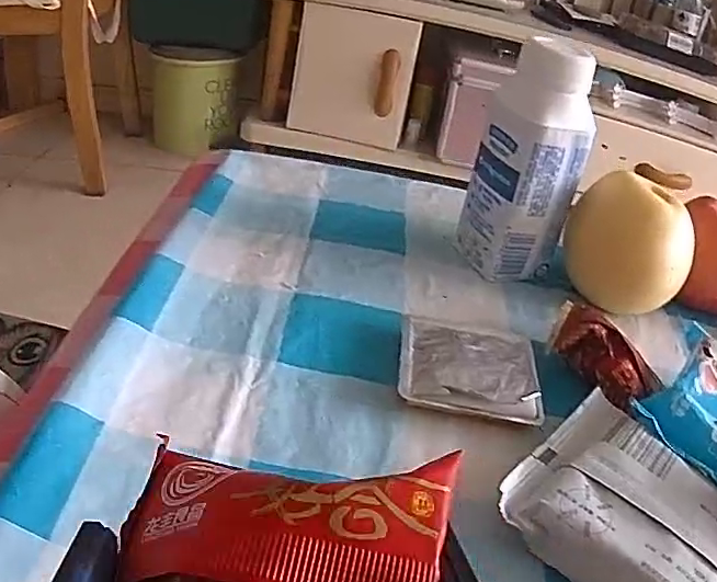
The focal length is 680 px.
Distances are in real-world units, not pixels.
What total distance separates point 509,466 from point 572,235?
162 millimetres

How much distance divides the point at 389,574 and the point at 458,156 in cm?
136.4

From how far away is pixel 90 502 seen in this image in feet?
0.680

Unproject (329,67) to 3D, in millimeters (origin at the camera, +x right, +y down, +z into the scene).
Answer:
(-51, -466, 1353)

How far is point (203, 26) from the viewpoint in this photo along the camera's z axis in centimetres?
138.4

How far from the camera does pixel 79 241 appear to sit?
3.882 feet

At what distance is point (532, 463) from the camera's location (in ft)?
0.802

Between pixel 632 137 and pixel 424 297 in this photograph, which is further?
pixel 632 137

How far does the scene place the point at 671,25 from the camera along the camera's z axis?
55.80 inches

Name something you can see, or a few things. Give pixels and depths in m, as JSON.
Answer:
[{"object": "red wrapper", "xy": [302, 552], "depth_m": 0.096}, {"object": "blue-checked table", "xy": [269, 344], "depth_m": 0.297}]

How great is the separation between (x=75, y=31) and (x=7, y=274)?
0.474 m

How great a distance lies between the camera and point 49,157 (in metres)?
1.457

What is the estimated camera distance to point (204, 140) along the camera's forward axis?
59.67 inches

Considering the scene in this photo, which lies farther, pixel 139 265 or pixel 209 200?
pixel 209 200

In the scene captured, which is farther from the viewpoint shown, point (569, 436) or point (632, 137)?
point (632, 137)

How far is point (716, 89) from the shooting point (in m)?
1.304

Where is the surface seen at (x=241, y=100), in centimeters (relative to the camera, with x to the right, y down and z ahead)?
(-25.8, -44.3, 149.9)

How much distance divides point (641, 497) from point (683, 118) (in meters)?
1.404
